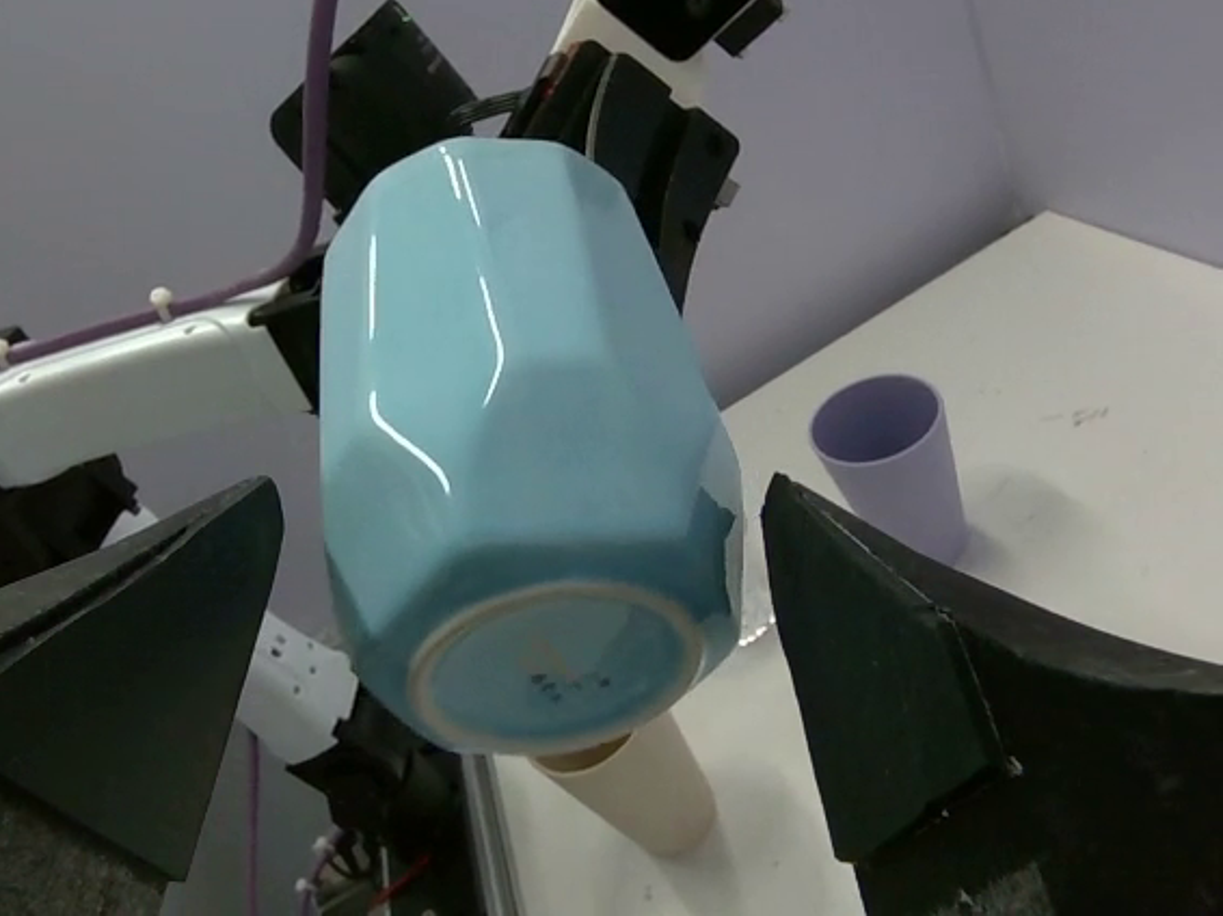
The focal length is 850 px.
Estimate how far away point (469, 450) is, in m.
0.12
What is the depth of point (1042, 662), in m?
0.07
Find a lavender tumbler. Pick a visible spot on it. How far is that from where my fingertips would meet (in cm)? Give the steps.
Where the fingertips would meet: pixel (518, 498), depth ≈ 14.9 cm
Lavender tumbler: pixel (880, 435), depth ≈ 60.5 cm
Forward = object depth − fingertip depth = 60.5 − 14.9 = 45.6 cm
Right of the fingertips ≈ 24.3 cm
Down from the fingertips ≈ 1.2 cm
Distance = √(forward² + right² + down²) = √(45.6² + 24.3² + 1.2²) = 51.7 cm
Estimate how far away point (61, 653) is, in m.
0.09
